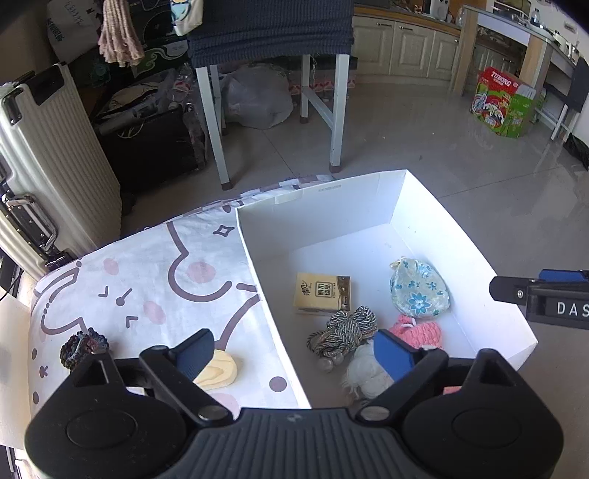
d(the white box at <331, 206>, the dark cover at <272, 33>): 16 inches.
the dark cover at <272, 33> observed depth: 16 inches.
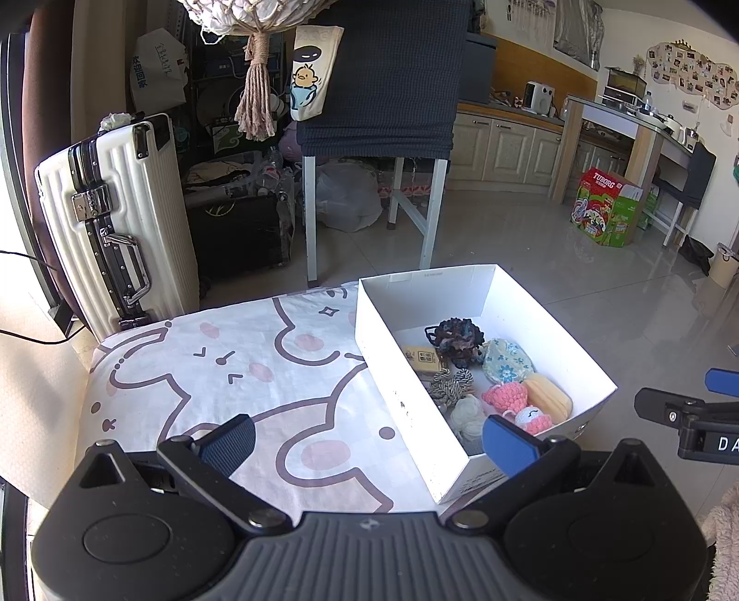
d(the surface at <210, 330>, the white suitcase at <111, 222>): 11 inches.
the white suitcase at <111, 222> observed depth: 17 inches.
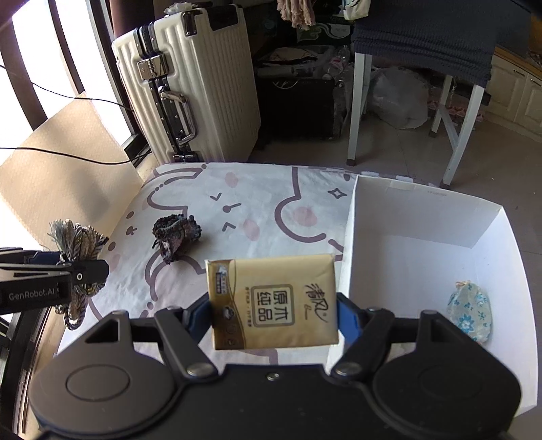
d(the surface at <481, 277>, the blue floral pouch at <469, 313>): 4 inches.
the tan tissue pack at <273, 301> observed depth: 5 inches.
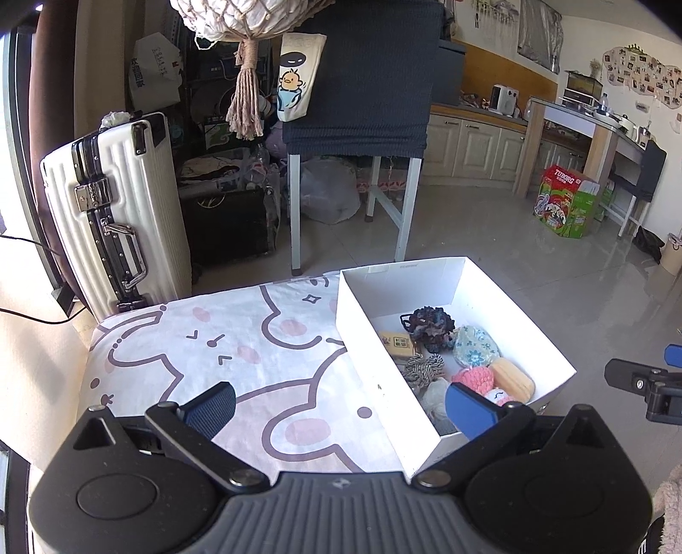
d(the cartoon-printed cloth at <239, 358>, the surface at <261, 463>): 7 inches.
the cartoon-printed cloth at <239, 358> observed depth: 20 inches.
